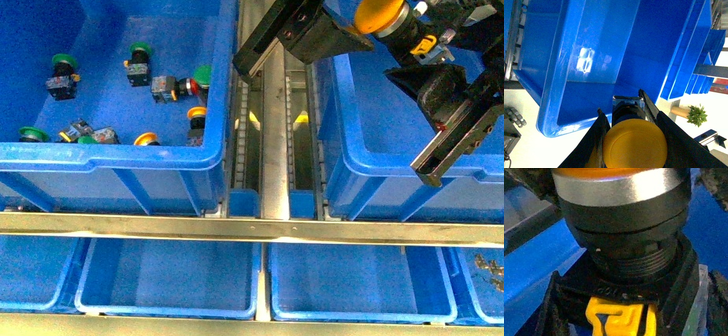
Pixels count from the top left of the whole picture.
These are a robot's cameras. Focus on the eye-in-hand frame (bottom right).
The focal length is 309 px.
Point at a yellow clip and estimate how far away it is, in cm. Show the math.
Pixel: (620, 320)
Edges: (589, 321), (656, 330)
Span in the image = sqrt((656 - 589)^2 + (330 - 321)^2) = 68 px
Actual span: about 1.6 cm
Depth = focal length * actual span / span in the image = 309 * 1.6 / 68 = 7.3 cm
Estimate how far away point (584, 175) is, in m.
0.063
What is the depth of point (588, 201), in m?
0.064
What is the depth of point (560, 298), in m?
0.082
